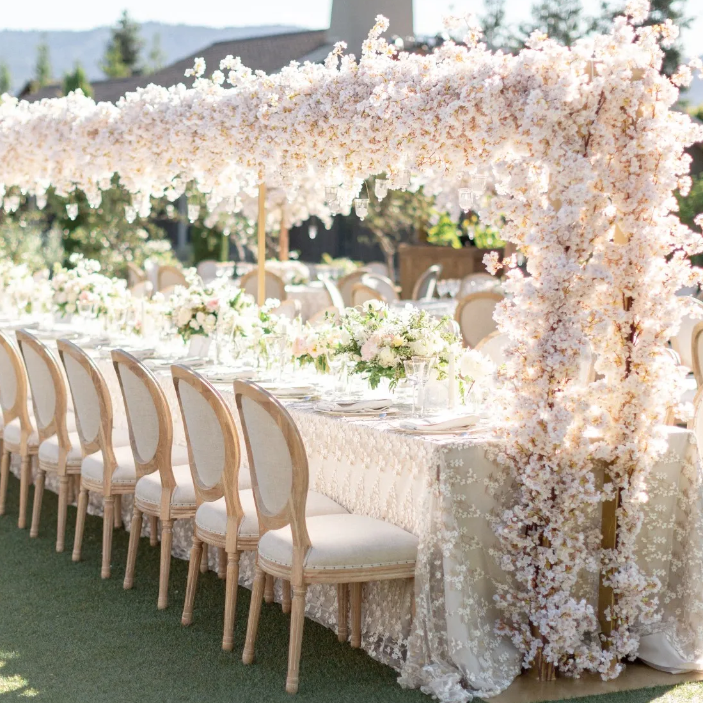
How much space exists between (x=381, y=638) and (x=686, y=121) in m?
2.19

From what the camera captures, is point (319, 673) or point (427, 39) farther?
point (427, 39)

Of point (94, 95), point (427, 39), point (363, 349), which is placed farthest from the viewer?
point (94, 95)

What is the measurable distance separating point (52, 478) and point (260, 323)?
191 centimetres

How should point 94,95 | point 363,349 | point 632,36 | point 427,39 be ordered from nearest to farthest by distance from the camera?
point 632,36
point 363,349
point 427,39
point 94,95

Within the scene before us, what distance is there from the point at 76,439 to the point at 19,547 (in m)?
0.61

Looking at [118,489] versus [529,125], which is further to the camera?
[118,489]

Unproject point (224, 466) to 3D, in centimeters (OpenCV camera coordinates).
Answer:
(-49, 44, 432)

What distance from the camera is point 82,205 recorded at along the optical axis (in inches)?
704

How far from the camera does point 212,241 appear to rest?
18.9 m

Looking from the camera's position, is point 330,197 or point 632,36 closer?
point 632,36

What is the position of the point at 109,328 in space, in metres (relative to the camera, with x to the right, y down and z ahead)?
(-1.59, -0.15, 7.35)

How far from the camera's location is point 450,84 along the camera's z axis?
13.6 feet

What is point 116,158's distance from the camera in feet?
20.2

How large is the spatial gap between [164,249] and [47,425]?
1362cm

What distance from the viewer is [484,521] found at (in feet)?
13.0

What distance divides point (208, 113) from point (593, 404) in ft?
8.58

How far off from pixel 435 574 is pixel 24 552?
2.58 meters

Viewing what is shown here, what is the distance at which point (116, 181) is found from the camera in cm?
1739

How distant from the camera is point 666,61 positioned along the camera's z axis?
30.6 m

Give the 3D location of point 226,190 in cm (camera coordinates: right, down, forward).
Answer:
(-70, -90, 628)

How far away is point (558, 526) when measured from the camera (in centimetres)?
390

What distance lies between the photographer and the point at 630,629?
4.16 m
